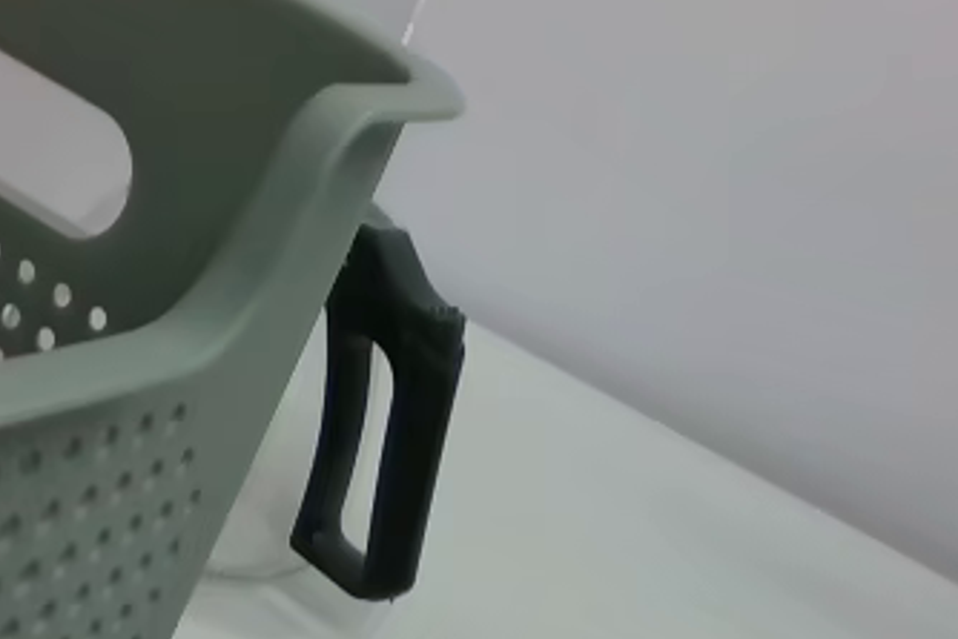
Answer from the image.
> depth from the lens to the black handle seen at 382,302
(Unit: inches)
19.5in
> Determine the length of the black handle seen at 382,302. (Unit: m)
0.107m
